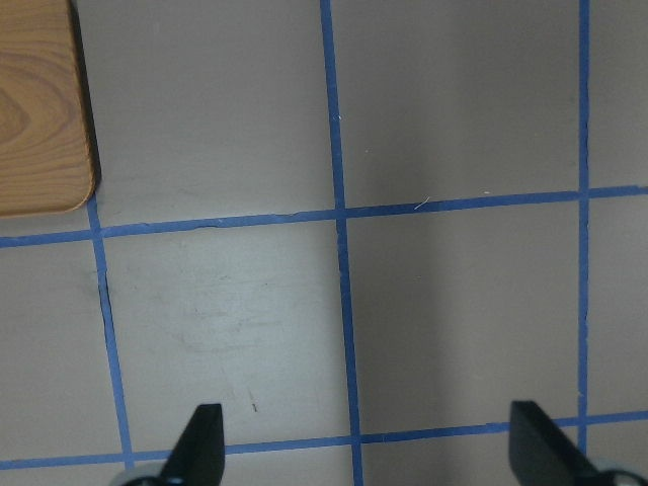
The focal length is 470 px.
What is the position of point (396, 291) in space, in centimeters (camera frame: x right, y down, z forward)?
(6.8, 4.9, 47.2)

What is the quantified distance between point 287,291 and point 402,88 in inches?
8.92

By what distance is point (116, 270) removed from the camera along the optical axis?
466 millimetres

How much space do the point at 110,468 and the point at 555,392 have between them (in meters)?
0.475

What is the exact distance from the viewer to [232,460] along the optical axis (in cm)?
49.5

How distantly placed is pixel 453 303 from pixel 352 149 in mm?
184

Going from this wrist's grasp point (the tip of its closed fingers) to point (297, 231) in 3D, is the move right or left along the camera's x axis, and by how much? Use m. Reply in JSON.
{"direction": "left", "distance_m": 0.043}

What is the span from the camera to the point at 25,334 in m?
0.473

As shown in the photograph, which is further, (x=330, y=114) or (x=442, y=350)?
(x=442, y=350)

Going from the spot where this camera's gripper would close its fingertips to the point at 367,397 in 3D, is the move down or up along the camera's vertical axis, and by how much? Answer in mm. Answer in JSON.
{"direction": "down", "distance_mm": 103}

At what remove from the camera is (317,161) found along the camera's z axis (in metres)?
0.454

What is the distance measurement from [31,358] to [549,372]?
0.533 meters

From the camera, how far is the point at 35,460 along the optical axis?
0.492 meters

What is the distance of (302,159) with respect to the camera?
453mm

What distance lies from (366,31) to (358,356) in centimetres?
31.8

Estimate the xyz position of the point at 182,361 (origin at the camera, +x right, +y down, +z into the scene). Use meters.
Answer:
(-0.149, 0.123, 0.480)

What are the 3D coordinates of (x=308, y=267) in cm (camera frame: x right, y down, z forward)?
(-2.0, 2.6, 46.8)

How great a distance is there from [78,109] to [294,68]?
8.16 inches

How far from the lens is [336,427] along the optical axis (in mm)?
491

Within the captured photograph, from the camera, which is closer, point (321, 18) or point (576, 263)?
point (321, 18)

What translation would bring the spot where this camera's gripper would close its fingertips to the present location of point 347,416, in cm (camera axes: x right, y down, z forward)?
(0.8, 12.4, 32.9)

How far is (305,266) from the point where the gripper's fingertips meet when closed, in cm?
31.1

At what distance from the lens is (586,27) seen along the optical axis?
440 mm

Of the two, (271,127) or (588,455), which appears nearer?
(271,127)

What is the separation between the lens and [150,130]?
0.448 meters
